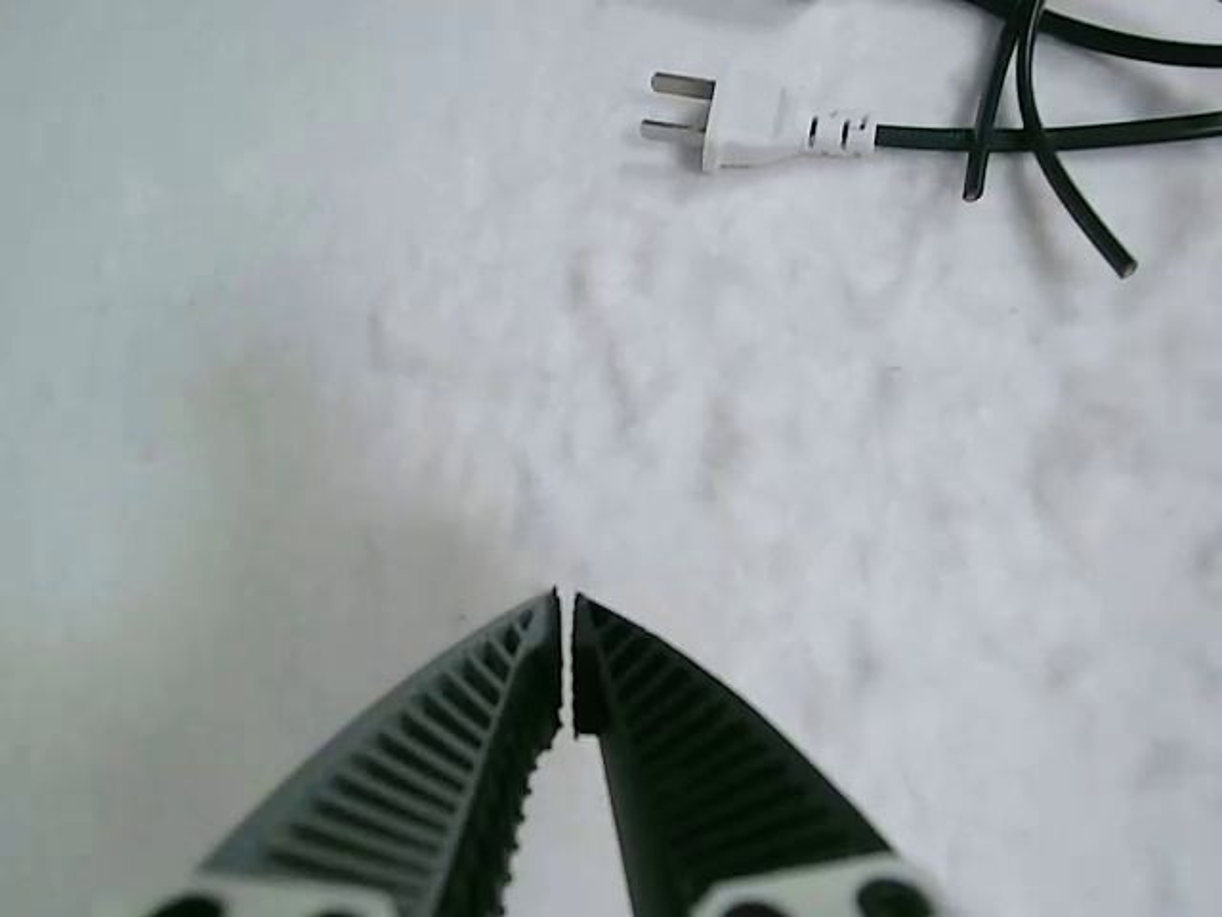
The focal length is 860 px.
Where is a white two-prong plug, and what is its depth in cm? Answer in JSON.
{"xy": [753, 119], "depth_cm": 19.1}
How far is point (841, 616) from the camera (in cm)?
17.0
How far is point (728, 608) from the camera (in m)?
0.174
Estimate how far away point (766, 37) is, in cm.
20.9
